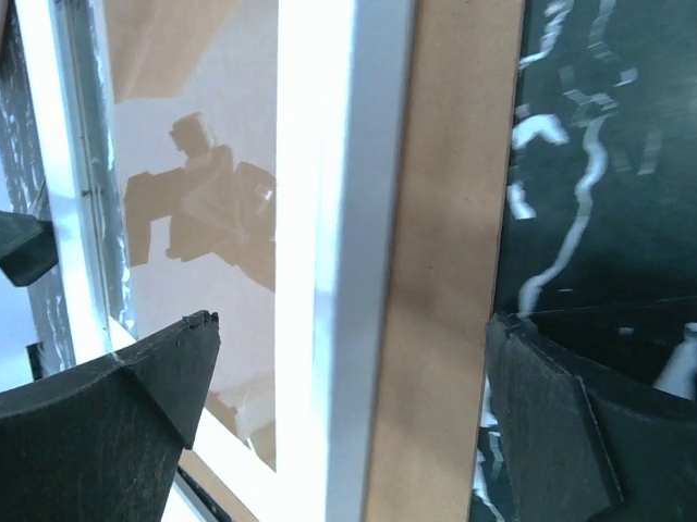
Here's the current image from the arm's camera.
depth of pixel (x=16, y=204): 25 in.
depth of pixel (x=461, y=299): 6 in.
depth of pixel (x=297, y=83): 6 in.
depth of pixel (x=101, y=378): 4 in.
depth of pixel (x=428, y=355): 7 in.
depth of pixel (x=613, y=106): 4 in.
